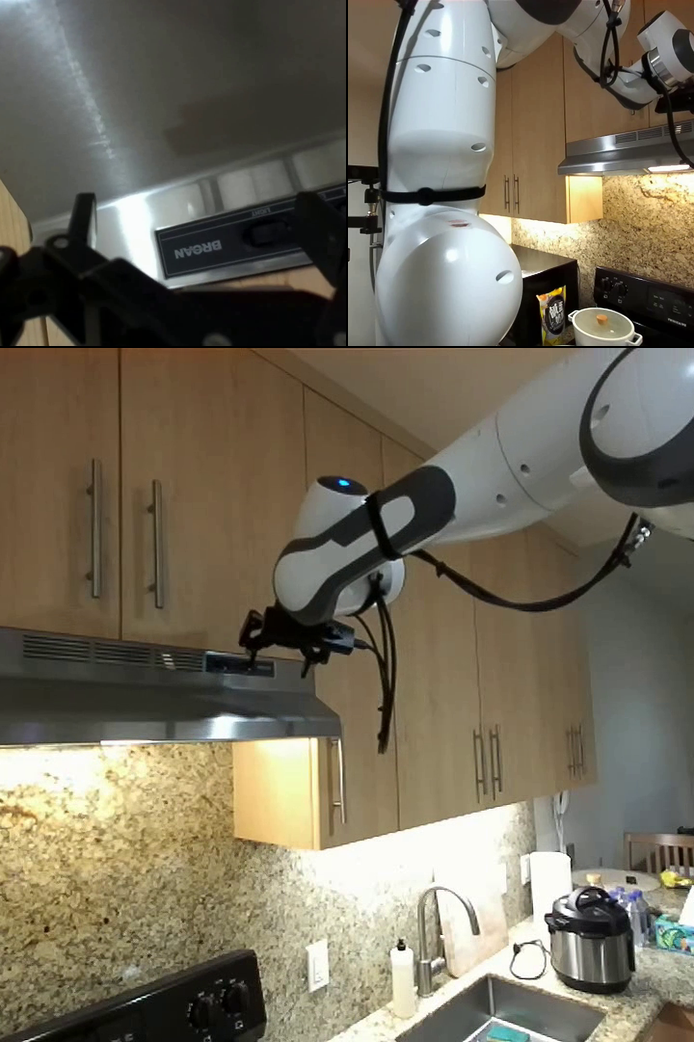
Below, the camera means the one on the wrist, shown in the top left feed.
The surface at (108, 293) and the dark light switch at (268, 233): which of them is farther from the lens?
The dark light switch at (268, 233)
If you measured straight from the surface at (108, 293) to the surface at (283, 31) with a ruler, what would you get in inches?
5.1 inches
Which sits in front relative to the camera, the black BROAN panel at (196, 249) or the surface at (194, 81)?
The surface at (194, 81)
